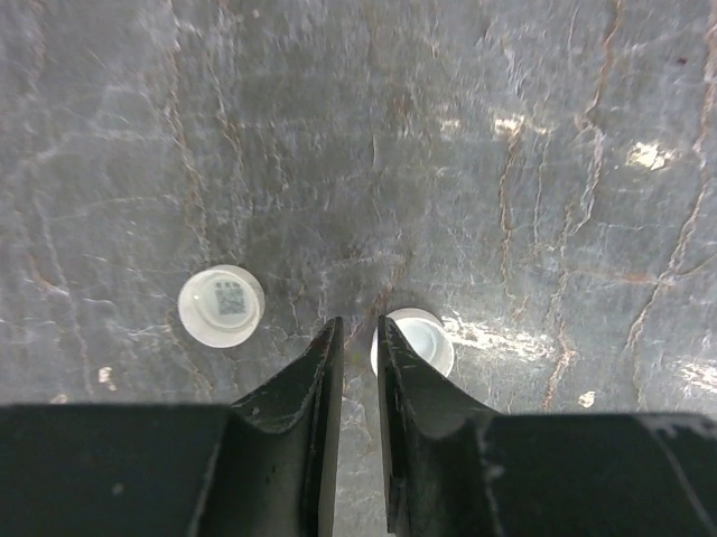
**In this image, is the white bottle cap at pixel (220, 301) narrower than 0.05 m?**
yes

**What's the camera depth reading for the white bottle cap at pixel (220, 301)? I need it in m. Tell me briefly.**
Somewhere near 0.17 m.

